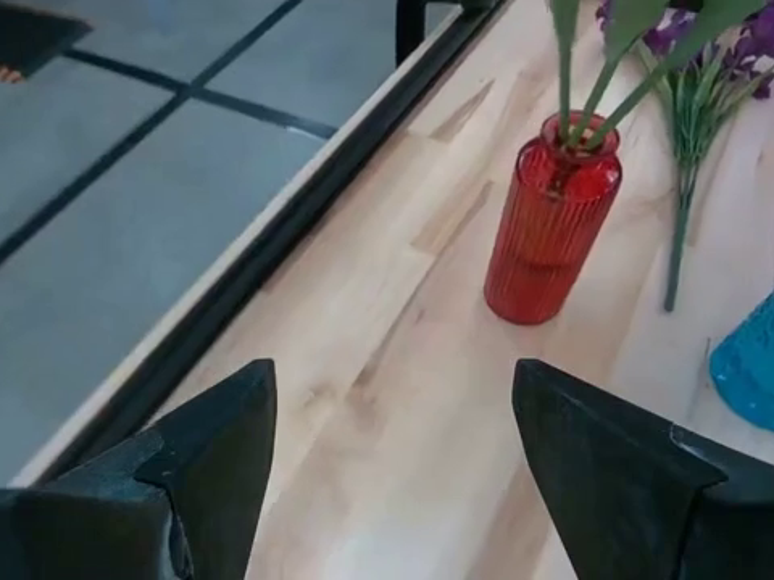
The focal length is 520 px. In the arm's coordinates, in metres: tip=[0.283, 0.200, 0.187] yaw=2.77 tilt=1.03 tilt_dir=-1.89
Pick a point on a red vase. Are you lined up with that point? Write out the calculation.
Red vase: pixel (552, 218)
Going straight down, the gripper lands at: (400, 574)
Error right in the picture ≈ 0.088 m
Error up in the picture ≈ 0.145 m
Picture right, in the arm's axes = (cos(yaw), sin(yaw)) = (cos(2.77), sin(2.77)) = (-0.932, 0.363)
Picture up, in the arm's axes = (-sin(yaw), cos(yaw)) = (-0.363, -0.932)
Move = error right × picture right + error up × picture up = 0.088 × (-0.932, 0.363) + 0.145 × (-0.363, -0.932) = (-0.135, -0.103) m
New position = tip + move = (0.283, 0.200) + (-0.135, -0.103) = (0.148, 0.097) m
Length of the move = √((-0.135)² + (-0.103)²) = 0.170 m
Lined up (within 0.02 m)? 0.170 ≥ 0.02, so no
